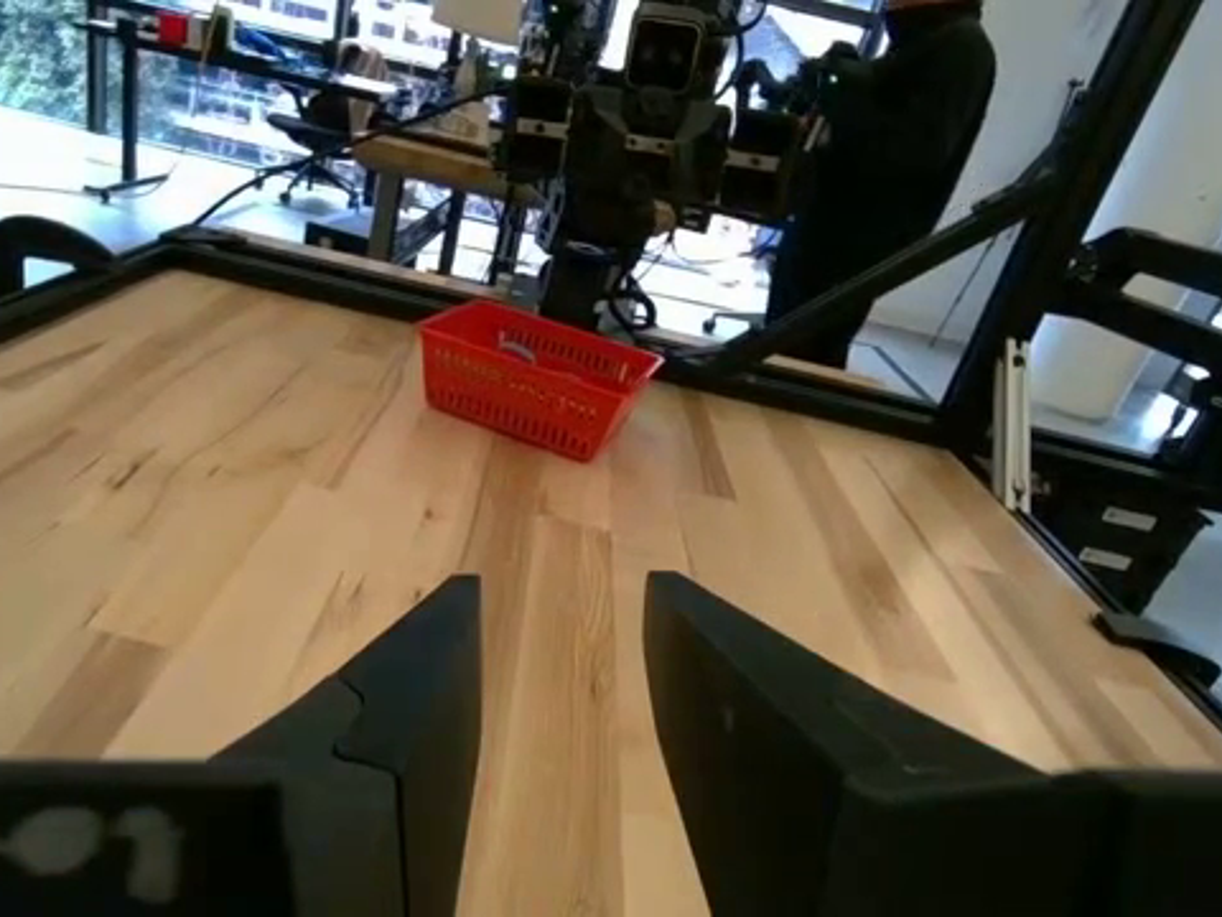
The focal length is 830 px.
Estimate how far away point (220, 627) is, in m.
0.335
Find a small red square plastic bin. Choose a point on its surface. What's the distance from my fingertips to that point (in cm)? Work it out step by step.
Where the fingertips would meet: pixel (573, 613), depth ≈ 11.0 cm
Small red square plastic bin: pixel (528, 378), depth ≈ 53.4 cm
Forward = object depth - fingertip depth = 53.4 - 11.0 = 42.4 cm
Right of the fingertips ≈ 1.0 cm
Down from the fingertips ≈ -7.7 cm
Total distance = √(forward² + right² + down²) = √(42.4² + 1.0² + (-7.7)²) = 43.1 cm
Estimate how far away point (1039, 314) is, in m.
0.674
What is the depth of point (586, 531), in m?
0.470
